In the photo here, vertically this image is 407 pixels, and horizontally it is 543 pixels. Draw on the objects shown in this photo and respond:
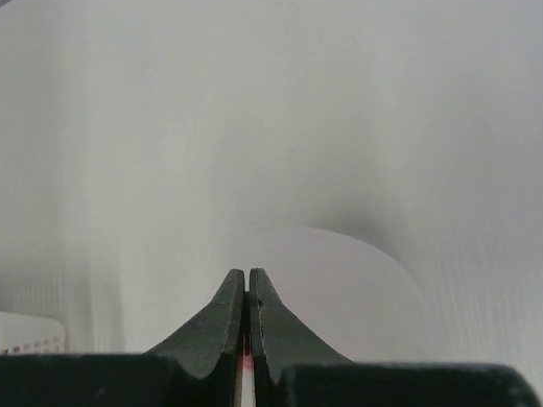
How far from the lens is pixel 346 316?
0.342 metres

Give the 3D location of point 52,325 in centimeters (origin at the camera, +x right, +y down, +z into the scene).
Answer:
(-24.7, 13.7, 44.4)

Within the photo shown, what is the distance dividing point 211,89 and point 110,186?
0.162 meters

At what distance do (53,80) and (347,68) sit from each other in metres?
0.392

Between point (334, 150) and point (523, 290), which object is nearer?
point (523, 290)

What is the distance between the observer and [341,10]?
13.91 inches

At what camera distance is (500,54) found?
0.966 feet

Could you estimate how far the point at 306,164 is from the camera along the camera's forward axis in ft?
1.151

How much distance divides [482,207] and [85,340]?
1.383 feet

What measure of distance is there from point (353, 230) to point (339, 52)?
14.9cm

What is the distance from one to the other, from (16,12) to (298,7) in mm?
457

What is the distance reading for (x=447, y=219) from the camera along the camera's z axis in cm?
29.6

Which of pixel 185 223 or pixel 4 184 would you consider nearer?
pixel 185 223

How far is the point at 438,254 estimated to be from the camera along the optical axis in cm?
29.6

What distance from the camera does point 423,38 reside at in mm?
320

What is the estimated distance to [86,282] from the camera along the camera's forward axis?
0.457 metres

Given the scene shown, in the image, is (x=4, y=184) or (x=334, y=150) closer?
(x=334, y=150)

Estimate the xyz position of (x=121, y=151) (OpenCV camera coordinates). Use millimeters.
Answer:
(-168, -58, 454)

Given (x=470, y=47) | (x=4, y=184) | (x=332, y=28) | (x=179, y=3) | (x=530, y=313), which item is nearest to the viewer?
(x=530, y=313)

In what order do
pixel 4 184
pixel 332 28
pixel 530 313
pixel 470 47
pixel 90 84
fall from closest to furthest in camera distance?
pixel 530 313
pixel 470 47
pixel 332 28
pixel 90 84
pixel 4 184

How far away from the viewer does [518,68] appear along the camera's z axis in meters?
0.288

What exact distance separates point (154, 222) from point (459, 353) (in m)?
0.300

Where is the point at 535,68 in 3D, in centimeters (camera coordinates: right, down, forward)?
(17.8, -9.1, 28.4)
